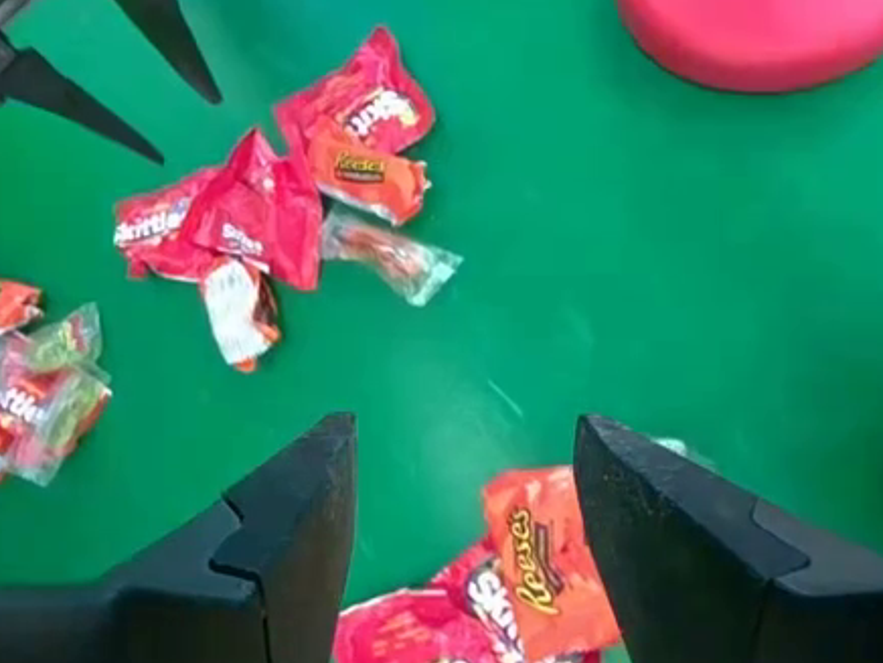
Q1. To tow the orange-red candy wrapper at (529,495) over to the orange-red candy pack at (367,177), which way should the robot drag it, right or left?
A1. left

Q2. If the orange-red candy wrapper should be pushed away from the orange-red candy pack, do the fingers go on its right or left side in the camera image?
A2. left

